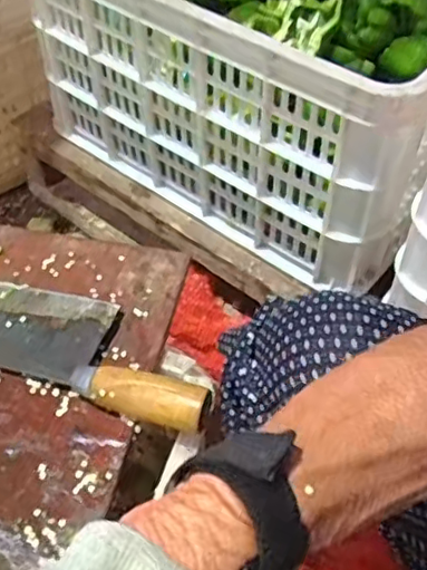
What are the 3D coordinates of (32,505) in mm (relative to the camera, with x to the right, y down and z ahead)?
(-118, 143, 448)

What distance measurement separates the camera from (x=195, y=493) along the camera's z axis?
248 mm

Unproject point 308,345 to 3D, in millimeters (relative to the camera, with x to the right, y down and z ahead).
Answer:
(53, 33, 374)

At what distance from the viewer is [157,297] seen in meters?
0.558

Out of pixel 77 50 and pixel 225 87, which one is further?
pixel 77 50

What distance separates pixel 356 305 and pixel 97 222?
681mm

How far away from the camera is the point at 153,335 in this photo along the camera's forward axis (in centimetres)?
53.5

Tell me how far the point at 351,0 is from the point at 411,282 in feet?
1.294

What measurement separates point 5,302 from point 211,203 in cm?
33.3

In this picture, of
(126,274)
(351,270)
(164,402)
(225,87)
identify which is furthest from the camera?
(351,270)

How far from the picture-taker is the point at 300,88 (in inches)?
22.75

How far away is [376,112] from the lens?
54.8cm

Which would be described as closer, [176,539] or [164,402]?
[176,539]

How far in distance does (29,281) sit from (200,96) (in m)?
0.274

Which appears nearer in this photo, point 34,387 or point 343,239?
point 34,387

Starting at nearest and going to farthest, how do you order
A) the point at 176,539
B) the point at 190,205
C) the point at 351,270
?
the point at 176,539 < the point at 351,270 < the point at 190,205

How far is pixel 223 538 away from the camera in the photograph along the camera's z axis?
0.778 ft

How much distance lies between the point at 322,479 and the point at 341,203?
1.399 ft

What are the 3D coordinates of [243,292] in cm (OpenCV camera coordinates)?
(3.7, 0.9, 81.8)

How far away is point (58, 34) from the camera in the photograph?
79.3cm

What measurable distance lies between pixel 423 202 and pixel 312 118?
0.422 ft

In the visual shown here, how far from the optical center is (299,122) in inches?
24.48

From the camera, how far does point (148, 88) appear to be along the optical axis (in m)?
0.740
